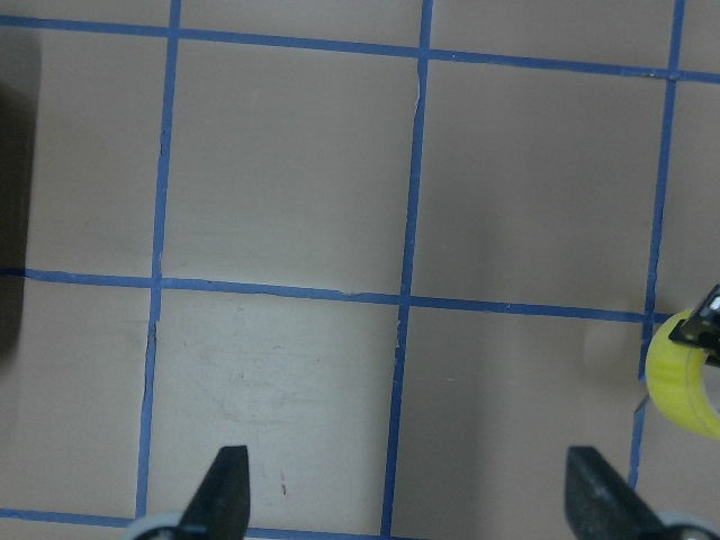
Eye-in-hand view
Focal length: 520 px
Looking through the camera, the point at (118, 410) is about 51 centimetres away.
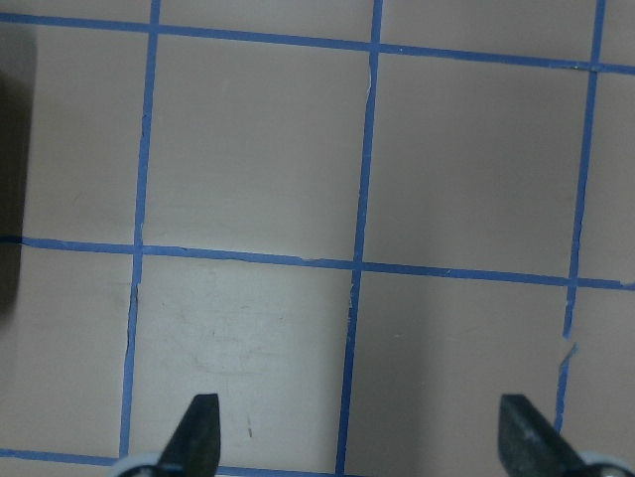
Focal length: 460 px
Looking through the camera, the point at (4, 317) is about 50 centimetres away.
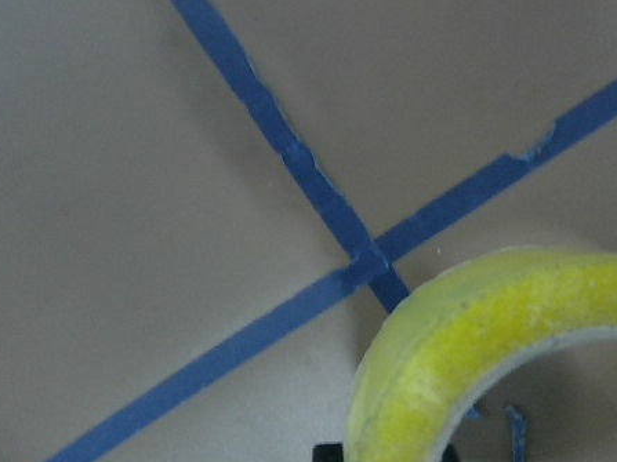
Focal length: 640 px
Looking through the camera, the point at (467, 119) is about 20 centimetres away.
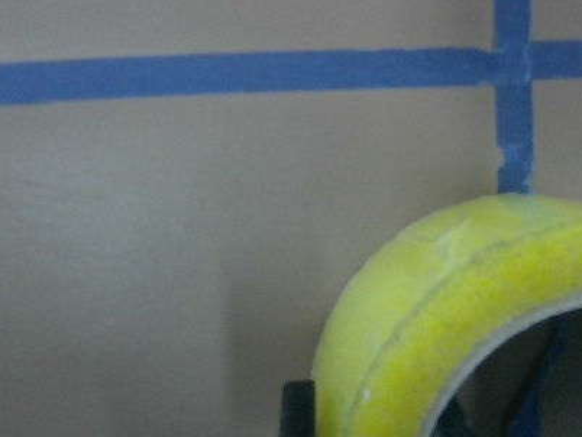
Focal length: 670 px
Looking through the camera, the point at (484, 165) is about 17 centimetres away.
